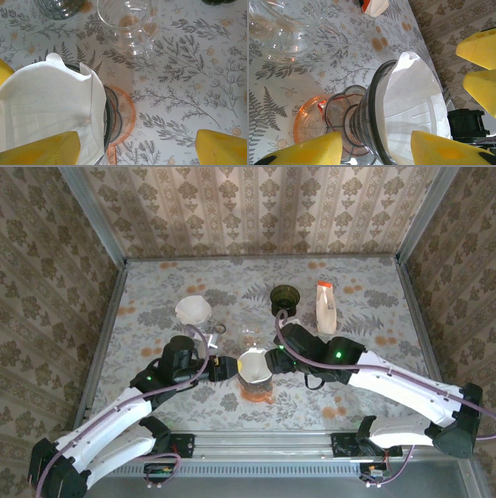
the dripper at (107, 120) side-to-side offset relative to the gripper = left: 2.4cm
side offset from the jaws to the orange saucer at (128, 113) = left: 1.3cm
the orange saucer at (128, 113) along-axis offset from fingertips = 16.6cm
